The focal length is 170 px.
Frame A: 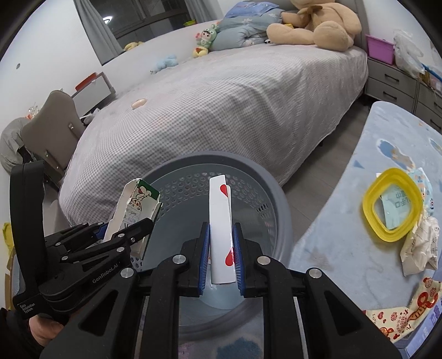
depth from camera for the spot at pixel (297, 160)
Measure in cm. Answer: 60.1
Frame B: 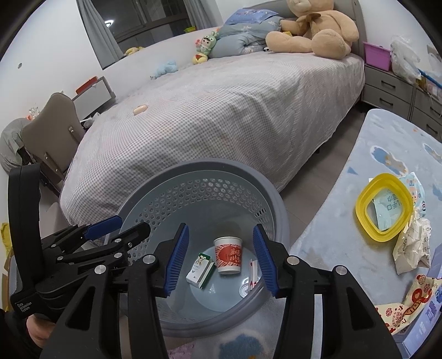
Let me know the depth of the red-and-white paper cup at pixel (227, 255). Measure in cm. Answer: 36.5
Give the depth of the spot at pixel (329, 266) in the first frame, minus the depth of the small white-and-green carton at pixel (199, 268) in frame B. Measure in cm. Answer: -25.3
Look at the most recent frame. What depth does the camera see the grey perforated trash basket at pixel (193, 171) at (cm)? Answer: 29.4
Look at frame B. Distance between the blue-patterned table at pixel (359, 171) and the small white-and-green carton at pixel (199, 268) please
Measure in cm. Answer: 39.3
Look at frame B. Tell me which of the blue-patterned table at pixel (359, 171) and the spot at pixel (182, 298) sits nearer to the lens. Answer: blue-patterned table at pixel (359, 171)
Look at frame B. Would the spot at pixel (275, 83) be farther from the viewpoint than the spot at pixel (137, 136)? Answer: yes
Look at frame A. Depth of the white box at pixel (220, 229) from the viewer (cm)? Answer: 11.6
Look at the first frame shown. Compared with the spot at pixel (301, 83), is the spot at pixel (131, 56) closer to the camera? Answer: no
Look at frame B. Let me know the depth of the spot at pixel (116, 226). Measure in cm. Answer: 19.2
